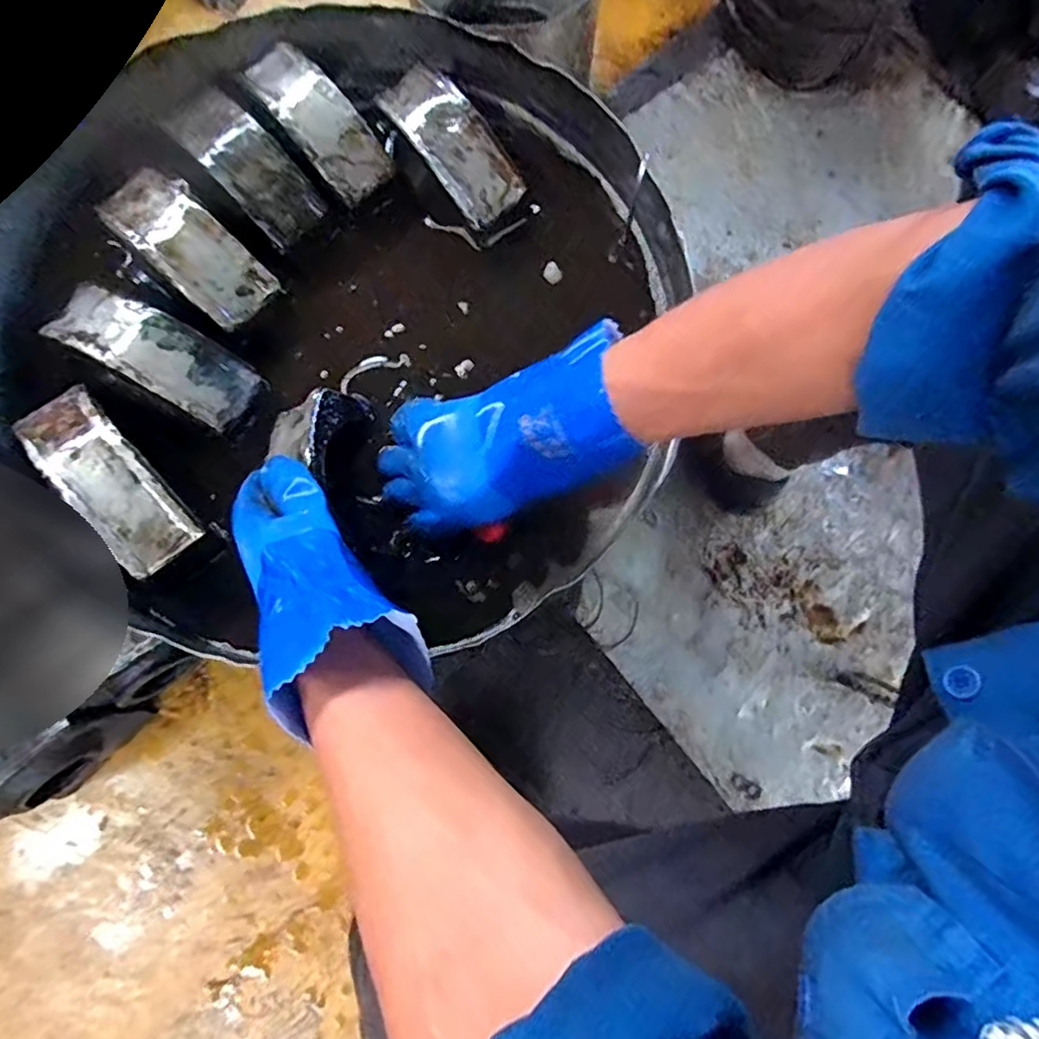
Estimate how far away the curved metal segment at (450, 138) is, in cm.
52.5
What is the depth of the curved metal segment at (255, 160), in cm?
52.2
